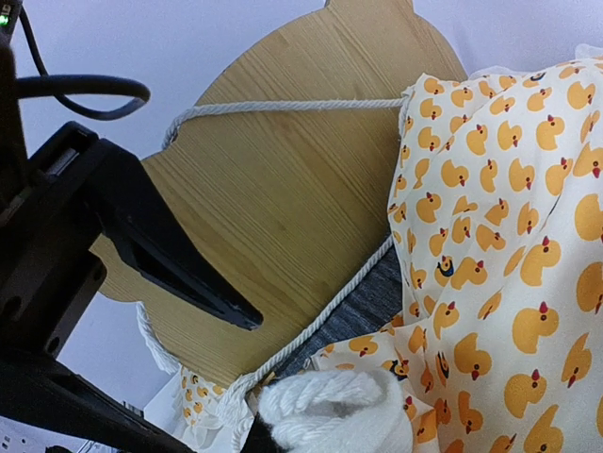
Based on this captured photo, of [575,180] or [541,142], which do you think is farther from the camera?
[541,142]

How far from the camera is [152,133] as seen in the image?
40.6cm

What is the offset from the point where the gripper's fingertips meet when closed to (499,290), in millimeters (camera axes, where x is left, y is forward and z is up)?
(-76, 8, 29)

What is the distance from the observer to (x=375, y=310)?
224 mm

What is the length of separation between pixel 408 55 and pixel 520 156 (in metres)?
0.177

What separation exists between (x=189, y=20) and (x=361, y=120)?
32.6cm

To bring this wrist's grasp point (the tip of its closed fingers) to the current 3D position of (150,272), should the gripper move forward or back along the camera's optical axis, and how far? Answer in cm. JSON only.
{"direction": "forward", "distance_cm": 3.6}

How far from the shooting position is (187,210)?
196 millimetres

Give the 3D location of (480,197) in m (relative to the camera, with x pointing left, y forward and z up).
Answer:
(-0.098, 0.153, 0.016)

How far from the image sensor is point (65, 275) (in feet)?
0.359

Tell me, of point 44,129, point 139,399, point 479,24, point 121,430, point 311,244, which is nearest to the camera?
point 121,430

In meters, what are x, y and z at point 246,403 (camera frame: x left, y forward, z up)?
(0.036, 0.216, -0.131)

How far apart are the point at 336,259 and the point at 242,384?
12.3 cm

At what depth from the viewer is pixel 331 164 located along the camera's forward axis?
236mm

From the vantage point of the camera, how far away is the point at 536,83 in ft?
0.397

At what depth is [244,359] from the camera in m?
0.236

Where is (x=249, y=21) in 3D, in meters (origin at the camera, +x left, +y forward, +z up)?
(0.068, 0.416, 0.308)

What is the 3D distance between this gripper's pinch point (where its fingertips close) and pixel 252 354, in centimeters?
15.6

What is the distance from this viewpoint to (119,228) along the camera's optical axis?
4.17 inches

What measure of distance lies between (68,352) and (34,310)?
0.461 metres

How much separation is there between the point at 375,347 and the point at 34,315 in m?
0.156

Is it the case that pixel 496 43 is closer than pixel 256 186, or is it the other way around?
pixel 256 186

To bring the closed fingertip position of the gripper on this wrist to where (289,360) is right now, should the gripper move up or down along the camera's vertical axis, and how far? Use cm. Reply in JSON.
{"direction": "down", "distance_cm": 5.1}

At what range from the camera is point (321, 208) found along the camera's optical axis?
0.789 feet

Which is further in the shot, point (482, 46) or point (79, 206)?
point (482, 46)

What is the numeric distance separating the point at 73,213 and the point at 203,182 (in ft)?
0.354

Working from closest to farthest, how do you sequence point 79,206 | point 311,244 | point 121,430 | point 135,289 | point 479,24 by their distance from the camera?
point 121,430
point 79,206
point 135,289
point 311,244
point 479,24
